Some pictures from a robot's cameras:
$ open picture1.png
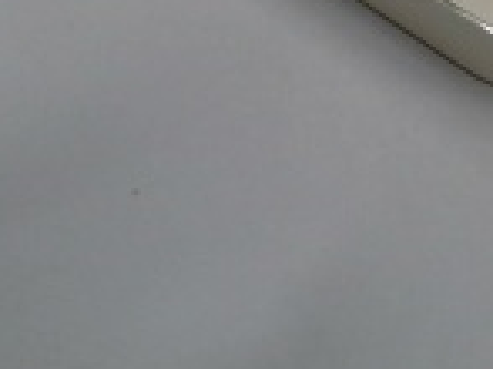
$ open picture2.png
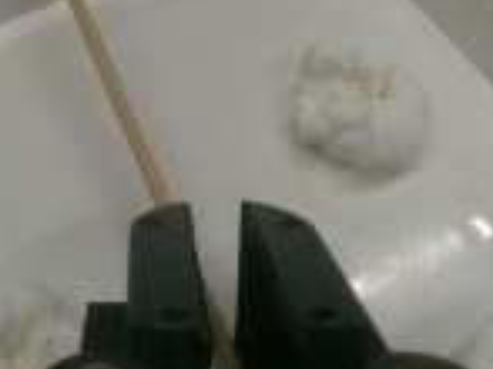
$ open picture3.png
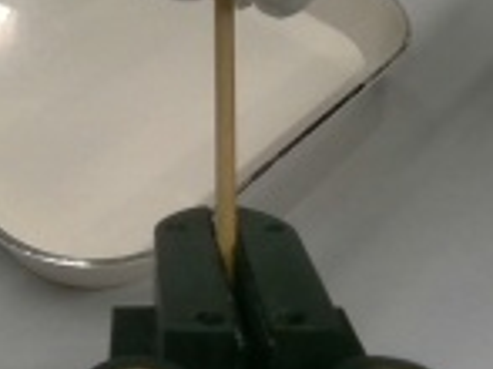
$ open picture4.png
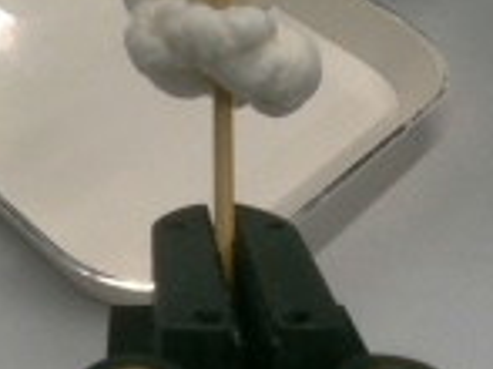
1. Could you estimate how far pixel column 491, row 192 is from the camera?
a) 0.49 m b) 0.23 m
b
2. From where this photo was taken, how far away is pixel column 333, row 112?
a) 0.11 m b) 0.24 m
b
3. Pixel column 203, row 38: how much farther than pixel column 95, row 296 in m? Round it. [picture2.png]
0.03 m
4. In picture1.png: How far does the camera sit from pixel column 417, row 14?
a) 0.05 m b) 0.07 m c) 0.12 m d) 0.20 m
d
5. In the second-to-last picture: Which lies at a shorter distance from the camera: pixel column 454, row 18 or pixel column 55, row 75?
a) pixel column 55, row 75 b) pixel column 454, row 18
a
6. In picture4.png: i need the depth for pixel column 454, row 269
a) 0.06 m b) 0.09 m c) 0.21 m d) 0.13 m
c
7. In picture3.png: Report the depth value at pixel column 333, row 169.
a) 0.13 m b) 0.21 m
b
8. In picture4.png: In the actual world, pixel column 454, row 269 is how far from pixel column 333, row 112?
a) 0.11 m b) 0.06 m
b
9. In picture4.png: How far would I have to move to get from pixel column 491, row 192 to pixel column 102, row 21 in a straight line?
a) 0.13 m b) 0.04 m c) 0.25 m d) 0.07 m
a
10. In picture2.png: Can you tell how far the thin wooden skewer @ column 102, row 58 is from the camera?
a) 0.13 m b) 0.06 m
a
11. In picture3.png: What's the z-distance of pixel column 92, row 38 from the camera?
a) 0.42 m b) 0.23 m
b
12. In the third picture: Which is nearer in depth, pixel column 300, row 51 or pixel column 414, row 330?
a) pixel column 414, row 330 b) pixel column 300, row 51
a
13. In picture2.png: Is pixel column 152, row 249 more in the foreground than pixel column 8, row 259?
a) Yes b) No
a
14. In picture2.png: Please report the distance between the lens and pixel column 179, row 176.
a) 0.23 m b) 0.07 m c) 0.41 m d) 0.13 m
d
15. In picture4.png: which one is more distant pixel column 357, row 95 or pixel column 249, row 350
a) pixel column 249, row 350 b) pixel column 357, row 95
b
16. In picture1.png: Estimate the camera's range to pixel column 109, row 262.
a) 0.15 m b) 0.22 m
a
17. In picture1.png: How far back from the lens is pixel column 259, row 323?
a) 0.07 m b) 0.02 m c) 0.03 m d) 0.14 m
d
